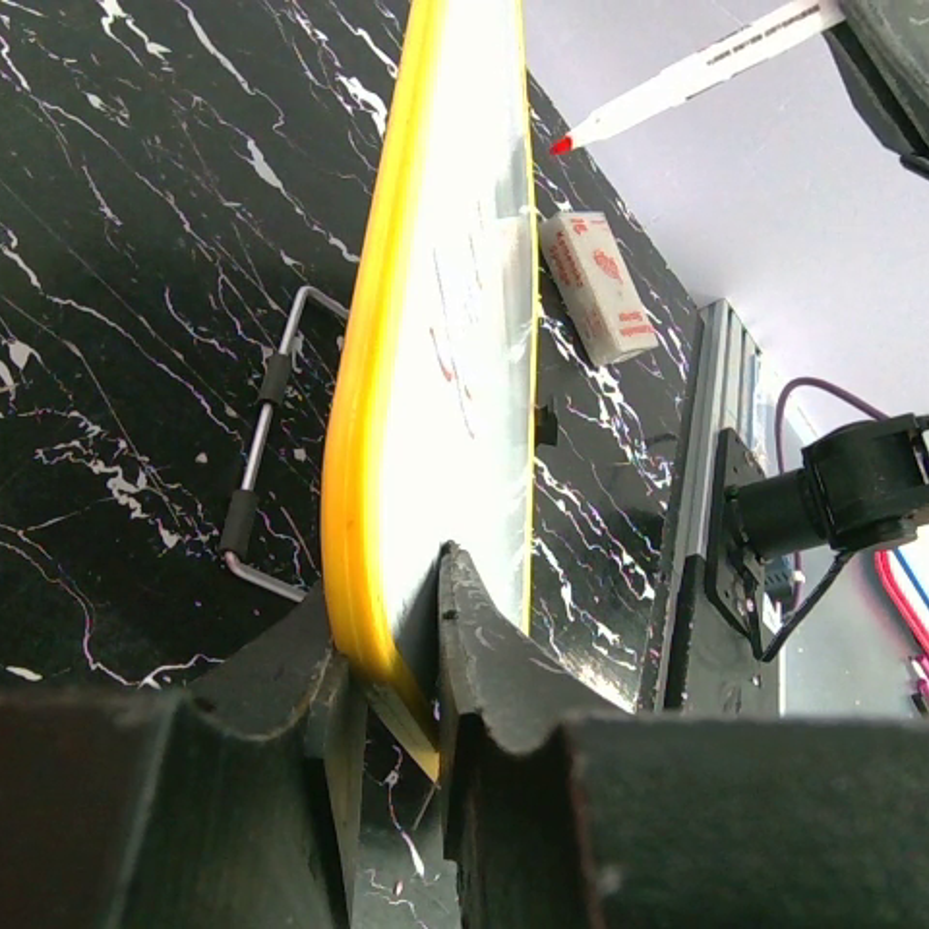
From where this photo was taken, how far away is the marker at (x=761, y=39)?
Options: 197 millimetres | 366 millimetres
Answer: 197 millimetres
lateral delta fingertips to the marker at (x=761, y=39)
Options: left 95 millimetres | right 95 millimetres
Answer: right 95 millimetres
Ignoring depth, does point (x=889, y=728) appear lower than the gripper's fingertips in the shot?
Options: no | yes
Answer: yes
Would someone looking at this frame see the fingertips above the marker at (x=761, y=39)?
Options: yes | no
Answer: no
